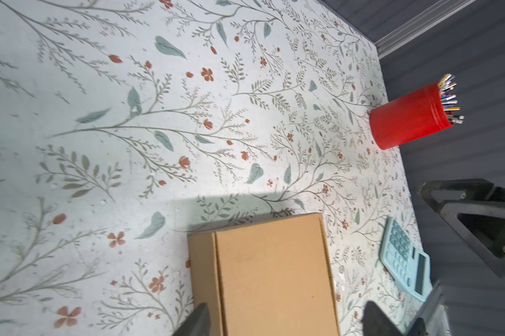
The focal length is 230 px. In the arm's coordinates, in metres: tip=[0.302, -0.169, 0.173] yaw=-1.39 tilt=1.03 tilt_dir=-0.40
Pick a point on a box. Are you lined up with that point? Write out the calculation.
Box: pixel (273, 291)
Spot straight below the gripper: (160, 291)
Gap right in the image ≈ 0.086 m
Gap up in the image ≈ -0.002 m
Image right, in the arm's axes = (cos(yaw), sin(yaw)) = (cos(-1.39), sin(-1.39)) = (0.180, -0.984)
Image up, in the arm's axes = (-sin(yaw), cos(yaw)) = (0.984, 0.180)
Move = gap right × image right + gap up × image up = 0.086 × (0.180, -0.984) + (-0.002) × (0.984, 0.180) = (0.014, -0.085) m
Target = tip + move = (0.302, -0.169) + (0.014, -0.085) = (0.316, -0.254) m
Distance to move = √(0.014² + (-0.085)²) = 0.086 m
Lined up (within 0.02 m)? 0.086 ≥ 0.02, so no
